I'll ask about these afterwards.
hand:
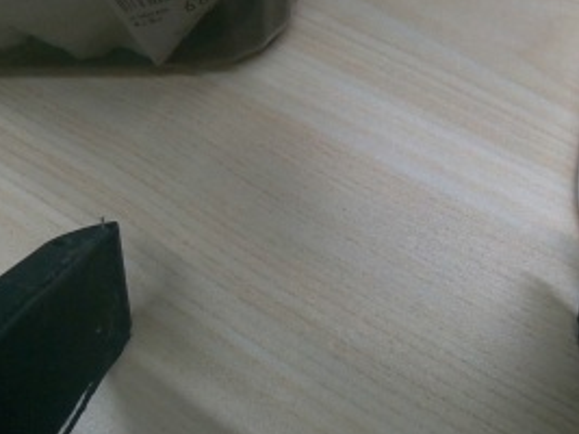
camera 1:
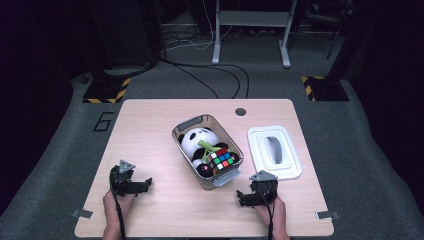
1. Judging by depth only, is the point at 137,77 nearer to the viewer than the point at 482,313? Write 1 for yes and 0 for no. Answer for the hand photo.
0
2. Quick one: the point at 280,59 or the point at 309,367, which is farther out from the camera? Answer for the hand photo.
The point at 280,59.
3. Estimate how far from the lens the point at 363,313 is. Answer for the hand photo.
98 mm.
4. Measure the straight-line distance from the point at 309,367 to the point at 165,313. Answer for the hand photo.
32 mm.
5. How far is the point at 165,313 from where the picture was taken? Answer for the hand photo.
99 mm.
